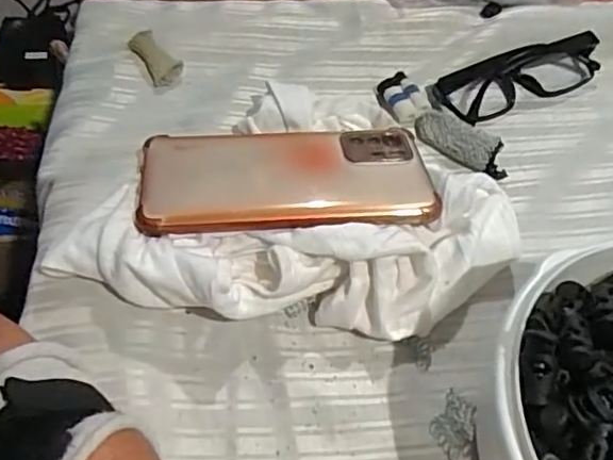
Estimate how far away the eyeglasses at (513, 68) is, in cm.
42.0
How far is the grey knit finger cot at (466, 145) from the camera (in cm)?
38.8
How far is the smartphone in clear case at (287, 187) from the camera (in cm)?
33.9
